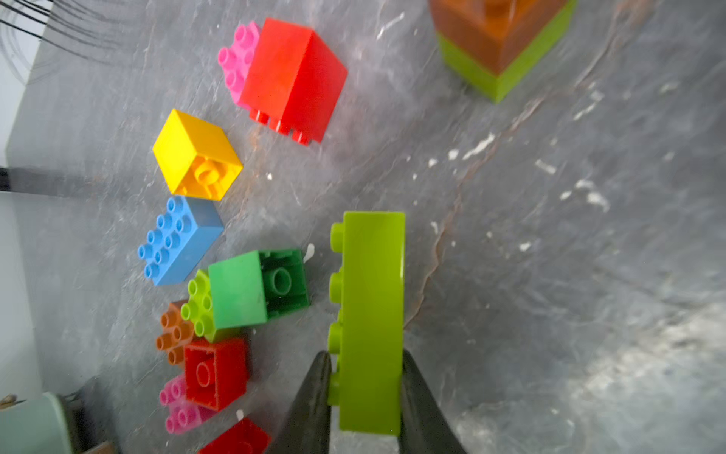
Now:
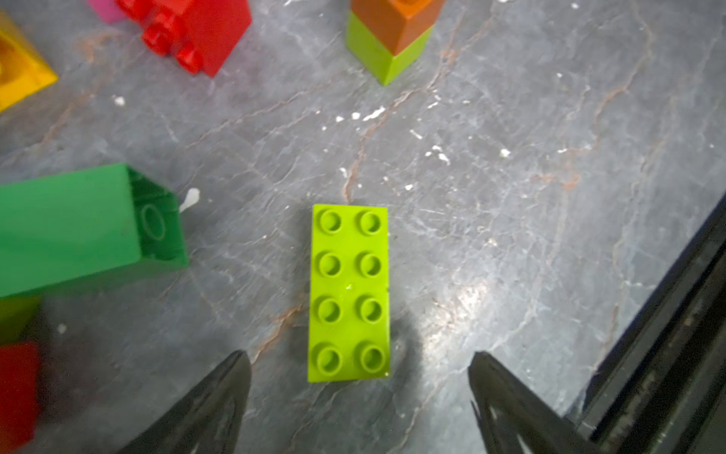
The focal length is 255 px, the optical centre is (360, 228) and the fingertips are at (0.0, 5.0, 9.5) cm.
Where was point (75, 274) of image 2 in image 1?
[239, 325]
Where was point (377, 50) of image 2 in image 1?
[477, 70]
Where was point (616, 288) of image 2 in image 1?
out of view
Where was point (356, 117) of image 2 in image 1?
[453, 157]
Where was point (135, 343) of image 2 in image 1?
[284, 352]
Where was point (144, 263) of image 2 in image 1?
[270, 321]
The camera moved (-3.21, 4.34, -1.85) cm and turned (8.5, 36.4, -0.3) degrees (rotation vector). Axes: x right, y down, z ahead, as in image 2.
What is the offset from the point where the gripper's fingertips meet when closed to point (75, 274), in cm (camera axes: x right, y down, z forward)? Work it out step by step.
Match in image 1: (239, 325)
Lens distortion: small
Corrected for the turn = (239, 325) rotated by (-8.5, -36.4, 0.3) degrees = (-170, 498)
Parallax in x = -170 - 75 = -245 px
Pixels from centre = -170 - 360 = -530 px
Depth = (focal length * move right - pixels from centre * move ahead) / parallax = (255 * (-3.21) - (-530) * (-1.85)) / (-245) = (-818.55 - 980.5) / (-245) = -1799.05 / (-245) = 7.3 cm
Right of the camera: about -8.2 cm
Down from the camera: about 1.2 cm
From the fingertips = (right, down, depth) - fingertips = (-8.2, 1.2, 7.3) - (0.0, 5.0, 9.5) = (-8.2, -3.8, -2.2) cm
Would closing now pinch that exact spot? no
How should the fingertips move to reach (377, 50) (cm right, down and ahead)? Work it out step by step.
Match in image 1: (477, 70)
Lens distortion: small
Corrected for the turn = (477, 70) rotated by (-8.5, -36.4, 0.3) degrees = (305, 128)
Parallax in y = 128 - 50 = 78 px
Pixels from centre = 128 - 228 = -100 px
Depth = (focal length * move down - pixels from centre * move ahead) / parallax = (255 * 4.34 - (-100) * (-1.85)) / 78 = (1106.7 - 185) / 78 = 921.7 / 78 = 11.8 cm
Right of the camera: about 0.8 cm
Down from the camera: about -7.7 cm
From the fingertips = (right, down, depth) - fingertips = (0.8, -7.7, 11.8) - (0.0, 5.0, 9.5) = (0.8, -12.7, 2.3) cm
Would closing now pinch that exact spot? no
